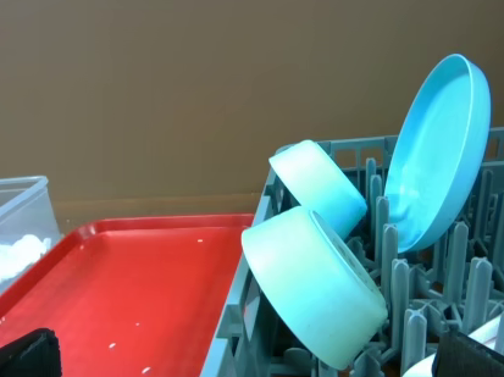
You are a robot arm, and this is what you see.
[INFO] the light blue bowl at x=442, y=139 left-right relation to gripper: right
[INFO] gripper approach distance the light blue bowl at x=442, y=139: 12.3 in
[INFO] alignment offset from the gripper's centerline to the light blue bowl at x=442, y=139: 7.5 in to the right / 1.3 in down
